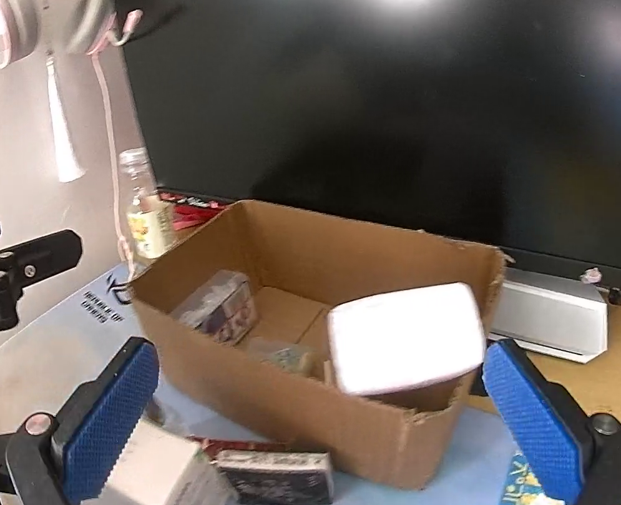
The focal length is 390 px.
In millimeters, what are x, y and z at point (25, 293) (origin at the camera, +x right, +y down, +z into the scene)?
(-369, 59, 396)

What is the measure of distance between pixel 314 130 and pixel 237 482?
0.252 m

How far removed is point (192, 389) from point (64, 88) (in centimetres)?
37.7

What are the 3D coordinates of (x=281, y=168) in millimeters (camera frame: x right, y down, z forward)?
(-25, -71, 321)

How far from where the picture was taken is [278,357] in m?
0.299

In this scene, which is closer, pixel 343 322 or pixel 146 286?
pixel 343 322

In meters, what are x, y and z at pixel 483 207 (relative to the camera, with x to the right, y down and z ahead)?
(0.125, -0.031, 0.257)

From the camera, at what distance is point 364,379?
16.1cm

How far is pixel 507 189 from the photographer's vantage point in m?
0.240

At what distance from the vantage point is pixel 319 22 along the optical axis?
0.229 metres

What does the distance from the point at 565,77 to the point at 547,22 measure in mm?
36

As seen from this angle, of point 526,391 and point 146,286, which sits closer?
point 526,391

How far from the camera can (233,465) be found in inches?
7.69

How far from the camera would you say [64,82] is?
363 millimetres

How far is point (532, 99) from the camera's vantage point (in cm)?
19.6

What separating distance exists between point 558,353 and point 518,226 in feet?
0.448

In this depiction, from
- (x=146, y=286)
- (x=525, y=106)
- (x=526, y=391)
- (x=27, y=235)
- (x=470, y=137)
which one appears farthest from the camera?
(x=27, y=235)

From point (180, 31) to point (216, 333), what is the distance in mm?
261

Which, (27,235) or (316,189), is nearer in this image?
(316,189)

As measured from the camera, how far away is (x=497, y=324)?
0.309 meters

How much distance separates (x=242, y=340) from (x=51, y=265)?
21.6cm

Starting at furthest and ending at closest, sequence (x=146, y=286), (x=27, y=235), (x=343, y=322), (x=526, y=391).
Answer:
(x=27, y=235), (x=146, y=286), (x=343, y=322), (x=526, y=391)

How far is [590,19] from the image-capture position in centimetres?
14.7
